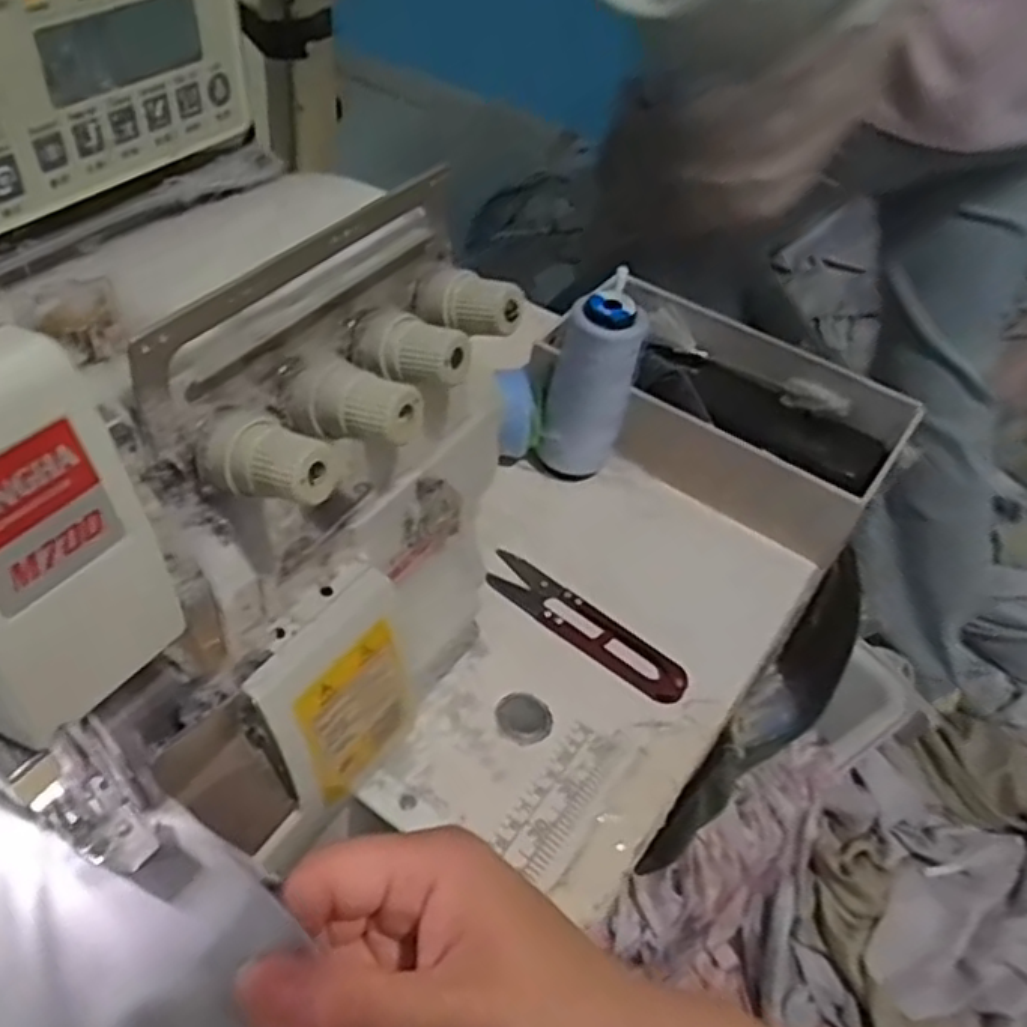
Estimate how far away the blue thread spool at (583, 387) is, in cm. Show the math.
Edge pixels: (621, 269), (564, 479)
Real size: about 12.1 cm
Size in pixels = sqrt((621 - 564)^2 + (479 - 269)^2) = 218 px
Focal length: about 880 px
Depth = focal length * real size / size in pixels = 880 * 12.1 / 218 = 48.8 cm
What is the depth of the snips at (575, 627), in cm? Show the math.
Edge pixels: (497, 556), (687, 688)
Real size: about 11.8 cm
Size in pixels = sqrt((687 - 497)^2 + (688 - 556)^2) = 231 px
Depth = focal length * real size / size in pixels = 880 * 11.8 / 231 = 45.0 cm
